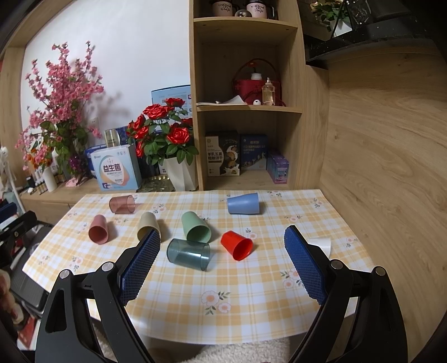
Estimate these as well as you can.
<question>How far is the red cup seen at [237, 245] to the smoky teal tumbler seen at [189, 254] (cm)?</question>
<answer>13.1 centimeters</answer>
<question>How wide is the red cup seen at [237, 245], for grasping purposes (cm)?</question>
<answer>5.6 centimeters</answer>
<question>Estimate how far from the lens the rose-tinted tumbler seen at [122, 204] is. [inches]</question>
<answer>22.8 inches</answer>
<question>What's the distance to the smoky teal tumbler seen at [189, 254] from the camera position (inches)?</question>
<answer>14.7 inches</answer>
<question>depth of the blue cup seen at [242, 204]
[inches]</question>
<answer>22.4 inches</answer>
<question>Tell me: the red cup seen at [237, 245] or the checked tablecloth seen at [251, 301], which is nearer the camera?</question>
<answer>the checked tablecloth</answer>
